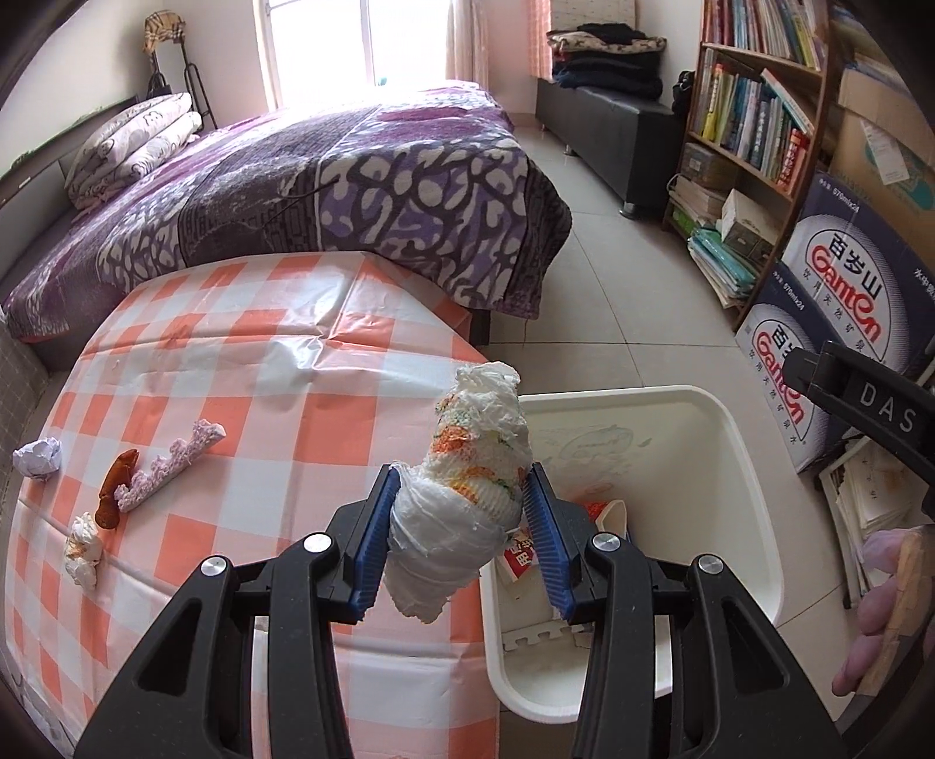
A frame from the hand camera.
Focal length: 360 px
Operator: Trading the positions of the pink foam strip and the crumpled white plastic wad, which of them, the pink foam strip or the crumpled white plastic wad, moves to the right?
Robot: the pink foam strip
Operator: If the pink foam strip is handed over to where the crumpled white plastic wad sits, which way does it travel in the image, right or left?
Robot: right
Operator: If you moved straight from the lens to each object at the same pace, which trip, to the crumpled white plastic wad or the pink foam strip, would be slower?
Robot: the pink foam strip
